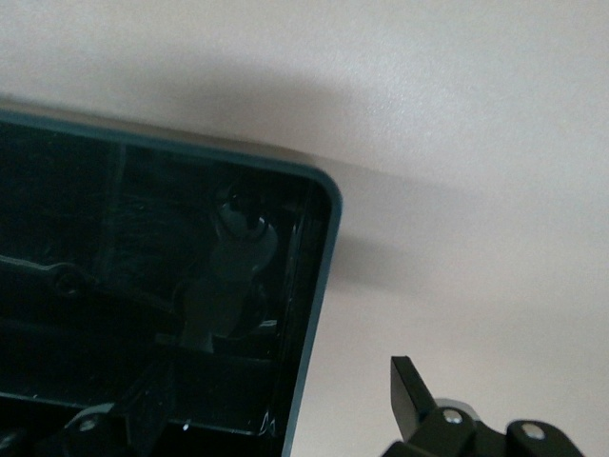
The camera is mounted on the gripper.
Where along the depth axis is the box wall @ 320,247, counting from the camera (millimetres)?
172 millimeters.
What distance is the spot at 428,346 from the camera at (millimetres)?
260 millimeters.
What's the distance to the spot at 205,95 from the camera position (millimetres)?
212 millimeters.
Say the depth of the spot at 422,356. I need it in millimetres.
263 millimeters.
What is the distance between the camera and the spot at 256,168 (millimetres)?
225 millimeters.
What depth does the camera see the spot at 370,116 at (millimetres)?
212 millimeters.
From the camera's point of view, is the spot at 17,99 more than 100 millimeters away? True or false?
True.
